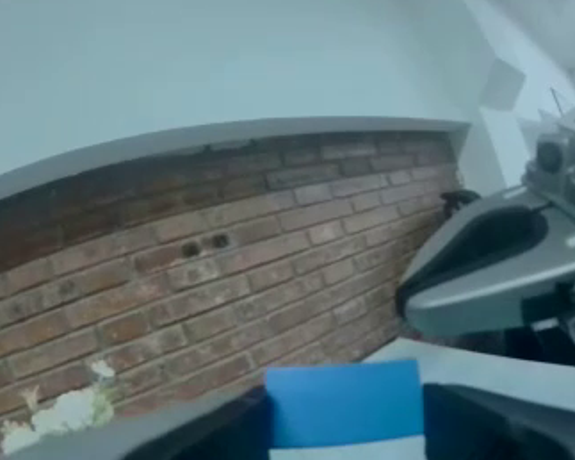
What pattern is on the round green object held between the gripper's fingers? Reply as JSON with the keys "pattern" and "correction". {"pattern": null, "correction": "The object between the fingers is rectangular and blue, not round and green, and no pattern is visible on it."}
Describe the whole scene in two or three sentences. A gripper with dark fingers holds an object at the bottom of the view, in front of a recessed brick wall framed by pale painted walls. Part of a grey and black machine, which looks like robotic equipment, comes in from the right. Some pale flowers or leaves show at the lower left.
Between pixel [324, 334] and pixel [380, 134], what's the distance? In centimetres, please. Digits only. 72
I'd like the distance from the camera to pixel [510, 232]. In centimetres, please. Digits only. 13
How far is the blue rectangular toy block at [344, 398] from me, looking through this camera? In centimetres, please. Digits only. 8
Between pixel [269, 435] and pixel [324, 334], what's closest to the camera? pixel [269, 435]
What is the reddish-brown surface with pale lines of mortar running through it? A brick wall
